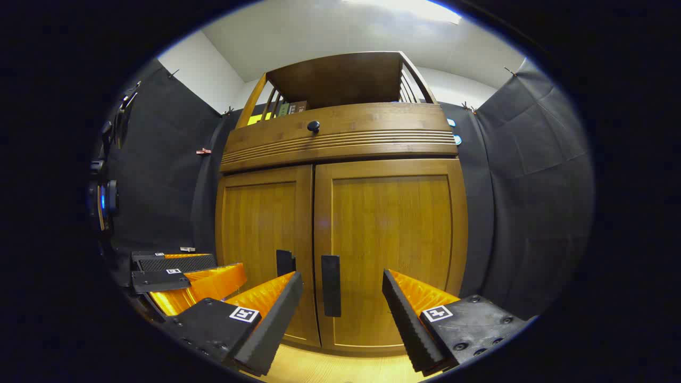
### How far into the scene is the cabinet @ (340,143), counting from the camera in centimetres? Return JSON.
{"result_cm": 31.6}

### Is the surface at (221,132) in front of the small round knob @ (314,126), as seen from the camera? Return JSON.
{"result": false}

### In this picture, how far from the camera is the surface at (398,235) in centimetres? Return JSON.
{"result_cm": 26.5}

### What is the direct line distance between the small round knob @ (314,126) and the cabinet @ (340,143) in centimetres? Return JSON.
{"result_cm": 7.1}

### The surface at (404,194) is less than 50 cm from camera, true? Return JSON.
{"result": true}

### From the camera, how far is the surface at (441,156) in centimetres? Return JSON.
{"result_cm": 27.7}

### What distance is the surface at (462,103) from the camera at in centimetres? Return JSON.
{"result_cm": 91.8}

